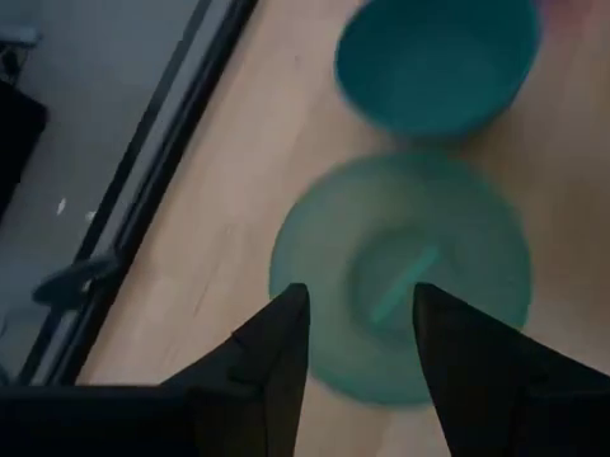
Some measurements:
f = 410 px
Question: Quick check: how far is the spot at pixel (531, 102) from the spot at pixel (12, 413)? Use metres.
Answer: around 0.372 m

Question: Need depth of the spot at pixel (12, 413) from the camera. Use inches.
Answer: around 1.4 in

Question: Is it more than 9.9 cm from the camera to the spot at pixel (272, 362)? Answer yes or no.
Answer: no

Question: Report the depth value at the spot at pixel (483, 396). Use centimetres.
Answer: around 6.8 cm

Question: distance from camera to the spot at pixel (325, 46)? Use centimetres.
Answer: around 42.1 cm

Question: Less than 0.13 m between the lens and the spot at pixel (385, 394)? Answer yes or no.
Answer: no

